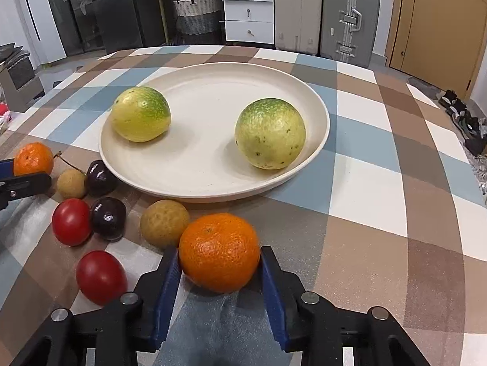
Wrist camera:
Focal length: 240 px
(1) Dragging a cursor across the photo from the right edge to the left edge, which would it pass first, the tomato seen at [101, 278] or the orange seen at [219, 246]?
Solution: the orange
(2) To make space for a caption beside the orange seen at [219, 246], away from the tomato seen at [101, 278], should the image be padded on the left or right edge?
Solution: right
